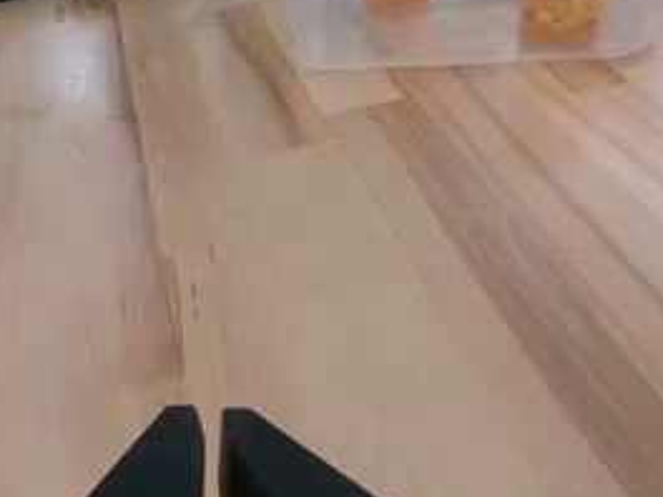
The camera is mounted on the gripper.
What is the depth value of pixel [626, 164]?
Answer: 14.7 in
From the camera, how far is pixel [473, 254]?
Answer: 13.1 in
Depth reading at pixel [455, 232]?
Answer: 13.5 in
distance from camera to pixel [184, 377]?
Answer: 11.2 in
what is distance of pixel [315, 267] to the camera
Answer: 13.1 in
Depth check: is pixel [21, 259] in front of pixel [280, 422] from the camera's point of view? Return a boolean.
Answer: false
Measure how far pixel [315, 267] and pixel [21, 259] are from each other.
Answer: 5.2 in
